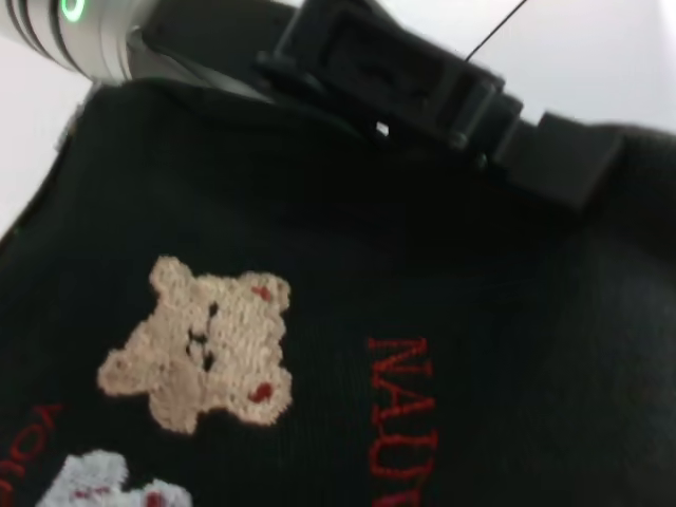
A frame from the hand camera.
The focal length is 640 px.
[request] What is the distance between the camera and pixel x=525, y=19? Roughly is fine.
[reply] Approx. 35 in.
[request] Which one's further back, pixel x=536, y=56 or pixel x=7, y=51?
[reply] Pixel x=536, y=56.
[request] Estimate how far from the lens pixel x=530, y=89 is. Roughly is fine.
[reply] Approx. 31 in.
